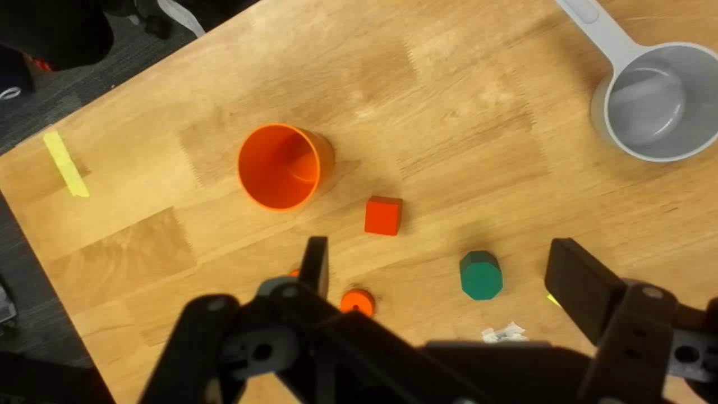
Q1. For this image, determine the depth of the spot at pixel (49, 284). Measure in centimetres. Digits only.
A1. 155.3

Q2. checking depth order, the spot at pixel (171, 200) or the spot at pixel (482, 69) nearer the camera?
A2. spot at pixel (482, 69)

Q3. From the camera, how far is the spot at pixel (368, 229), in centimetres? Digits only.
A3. 40.8

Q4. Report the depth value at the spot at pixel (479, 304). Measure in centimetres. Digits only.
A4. 42.9

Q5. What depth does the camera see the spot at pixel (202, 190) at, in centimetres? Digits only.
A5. 47.4

